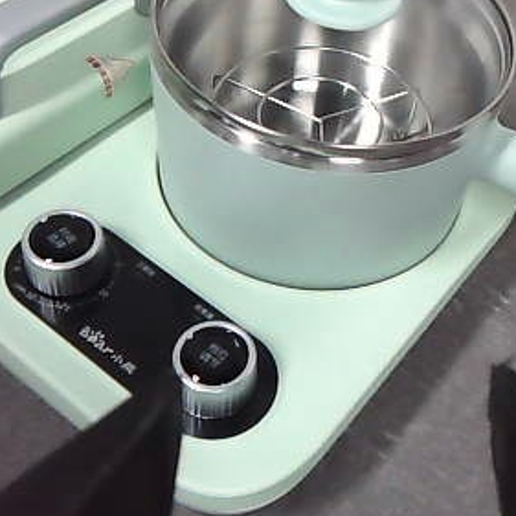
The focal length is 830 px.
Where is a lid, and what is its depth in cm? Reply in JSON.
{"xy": [390, 39], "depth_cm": 40.2}
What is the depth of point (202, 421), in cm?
32.1
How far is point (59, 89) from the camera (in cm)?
38.6
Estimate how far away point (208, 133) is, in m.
0.318
